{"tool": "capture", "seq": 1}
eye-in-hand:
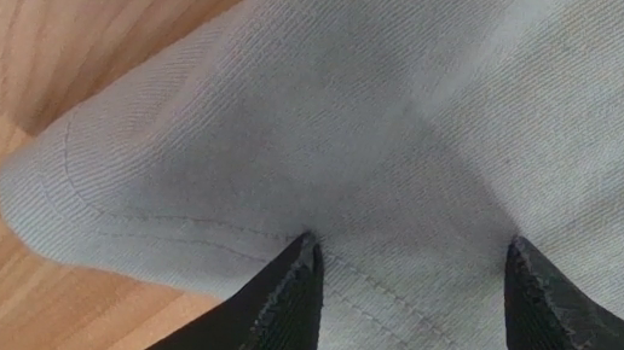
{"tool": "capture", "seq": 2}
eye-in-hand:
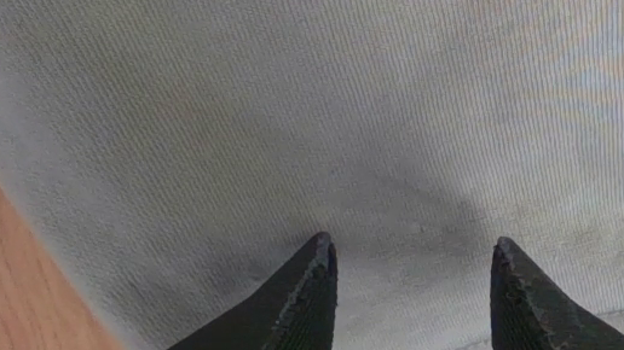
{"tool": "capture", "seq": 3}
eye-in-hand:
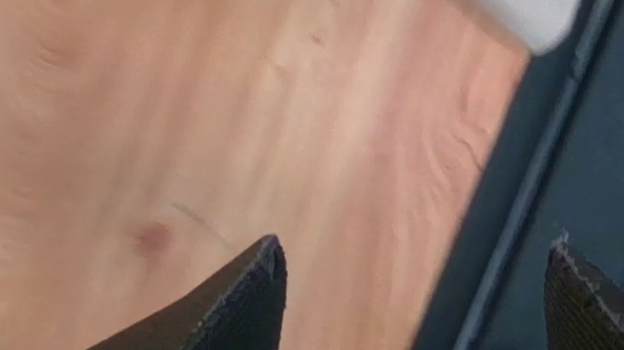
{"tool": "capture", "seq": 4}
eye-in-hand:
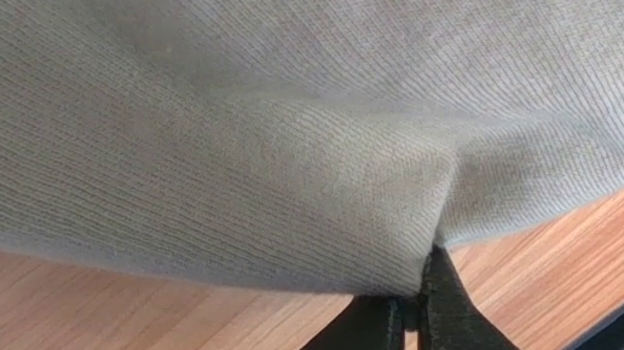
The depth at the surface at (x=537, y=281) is 0.18 m.
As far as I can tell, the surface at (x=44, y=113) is 0.10 m from the camera.
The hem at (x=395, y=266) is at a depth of 0.12 m.
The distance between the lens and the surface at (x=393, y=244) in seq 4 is 0.14 m.
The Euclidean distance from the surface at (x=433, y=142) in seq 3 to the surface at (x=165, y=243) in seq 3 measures 0.11 m.
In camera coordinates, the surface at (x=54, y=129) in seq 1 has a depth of 0.14 m.
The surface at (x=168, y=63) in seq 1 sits 0.13 m from the camera.
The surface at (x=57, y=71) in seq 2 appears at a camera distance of 0.13 m.
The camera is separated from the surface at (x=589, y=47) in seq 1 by 0.12 m.
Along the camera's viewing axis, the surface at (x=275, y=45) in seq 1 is 0.12 m out.
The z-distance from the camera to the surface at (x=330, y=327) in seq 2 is 0.13 m.
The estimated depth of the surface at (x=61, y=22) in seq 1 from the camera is 0.13 m.
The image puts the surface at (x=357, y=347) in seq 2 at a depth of 0.17 m.
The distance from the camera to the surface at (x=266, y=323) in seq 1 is 0.10 m.
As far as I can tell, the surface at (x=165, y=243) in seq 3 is 0.32 m from the camera.
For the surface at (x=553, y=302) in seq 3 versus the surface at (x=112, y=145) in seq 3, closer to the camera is the surface at (x=553, y=302) in seq 3.
